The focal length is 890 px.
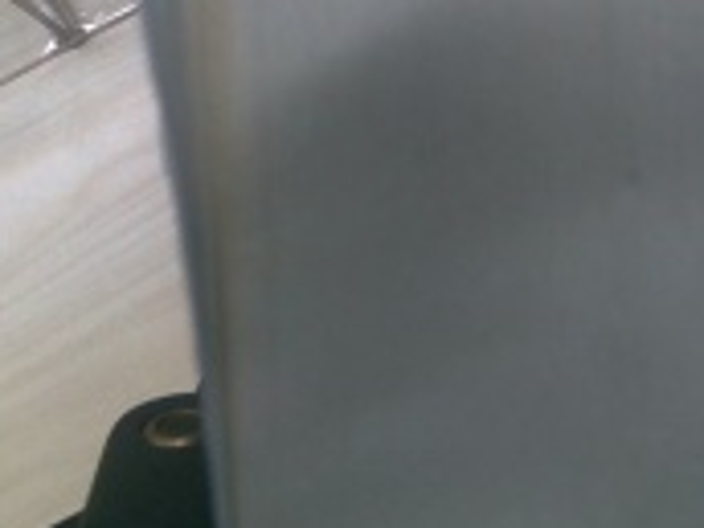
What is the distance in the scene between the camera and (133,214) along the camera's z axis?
313 millimetres

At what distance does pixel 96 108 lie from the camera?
0.31m

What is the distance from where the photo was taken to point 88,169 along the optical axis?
1.020ft

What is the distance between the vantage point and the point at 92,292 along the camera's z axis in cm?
31.3

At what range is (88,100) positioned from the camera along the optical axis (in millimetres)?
310

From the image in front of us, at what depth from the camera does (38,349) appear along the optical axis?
31.4 centimetres

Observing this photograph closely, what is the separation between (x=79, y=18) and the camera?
0.31 m

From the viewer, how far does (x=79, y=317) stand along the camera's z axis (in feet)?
1.03
